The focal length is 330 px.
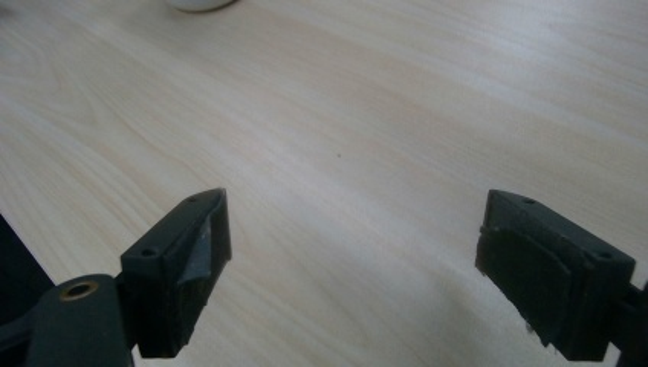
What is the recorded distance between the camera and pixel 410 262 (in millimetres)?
130

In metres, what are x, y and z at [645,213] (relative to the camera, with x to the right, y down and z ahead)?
(0.124, 0.012, 0.127)

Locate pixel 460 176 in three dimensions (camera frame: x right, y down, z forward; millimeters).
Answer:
(60, -3, 144)

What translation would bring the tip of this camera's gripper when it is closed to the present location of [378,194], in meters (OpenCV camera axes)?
(0.015, -0.001, 0.033)

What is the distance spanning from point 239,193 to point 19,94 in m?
0.181

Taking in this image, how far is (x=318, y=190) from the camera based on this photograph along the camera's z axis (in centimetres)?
15.0

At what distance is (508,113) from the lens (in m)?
0.157

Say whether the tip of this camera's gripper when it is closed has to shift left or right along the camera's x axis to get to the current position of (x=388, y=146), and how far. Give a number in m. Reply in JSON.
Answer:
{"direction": "right", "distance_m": 0.022}

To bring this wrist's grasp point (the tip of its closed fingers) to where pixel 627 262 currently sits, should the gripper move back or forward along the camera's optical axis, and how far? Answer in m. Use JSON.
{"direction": "back", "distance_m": 0.052}

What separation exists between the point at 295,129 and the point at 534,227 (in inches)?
4.67

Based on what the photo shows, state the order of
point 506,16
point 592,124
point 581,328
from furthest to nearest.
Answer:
point 506,16, point 592,124, point 581,328

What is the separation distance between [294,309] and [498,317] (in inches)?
2.91

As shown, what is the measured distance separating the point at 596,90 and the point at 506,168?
0.209 ft

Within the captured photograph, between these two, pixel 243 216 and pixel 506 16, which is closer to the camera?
pixel 243 216

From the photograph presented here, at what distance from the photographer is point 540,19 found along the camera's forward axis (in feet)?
0.606

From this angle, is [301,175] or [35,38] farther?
[35,38]

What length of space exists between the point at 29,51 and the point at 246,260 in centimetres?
24.0

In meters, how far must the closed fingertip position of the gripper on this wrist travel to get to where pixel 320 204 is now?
0.036

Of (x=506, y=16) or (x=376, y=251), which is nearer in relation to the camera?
(x=376, y=251)

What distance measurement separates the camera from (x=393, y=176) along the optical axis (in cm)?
14.9

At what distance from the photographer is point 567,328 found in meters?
0.066

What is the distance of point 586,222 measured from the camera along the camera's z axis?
0.128 meters

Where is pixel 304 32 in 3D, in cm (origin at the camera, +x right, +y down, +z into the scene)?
(-1.1, -9.3, 20.5)

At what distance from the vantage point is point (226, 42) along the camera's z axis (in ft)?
0.692

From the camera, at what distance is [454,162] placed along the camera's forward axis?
0.485 feet

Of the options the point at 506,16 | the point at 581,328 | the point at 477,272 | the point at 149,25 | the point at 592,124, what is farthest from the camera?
the point at 149,25

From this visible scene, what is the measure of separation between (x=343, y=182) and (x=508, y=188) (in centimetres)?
7.0
